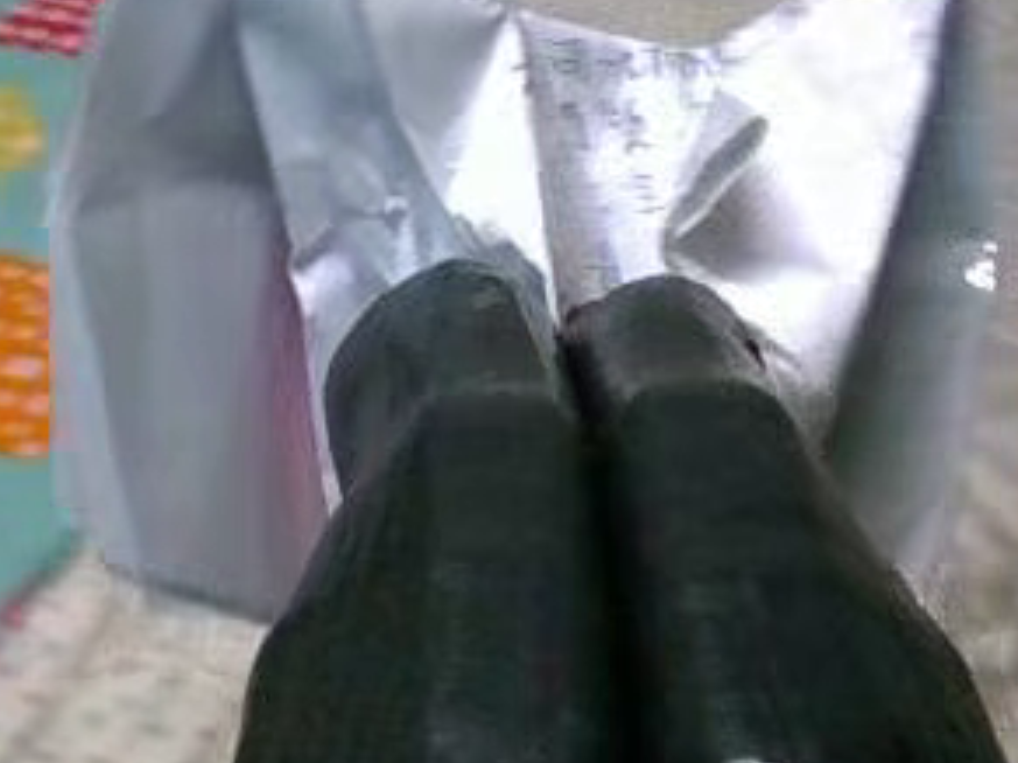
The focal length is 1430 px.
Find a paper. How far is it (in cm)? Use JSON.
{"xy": [327, 110], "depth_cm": 12.9}
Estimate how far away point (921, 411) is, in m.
0.12
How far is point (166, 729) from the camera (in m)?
0.52
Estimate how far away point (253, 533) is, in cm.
13.1
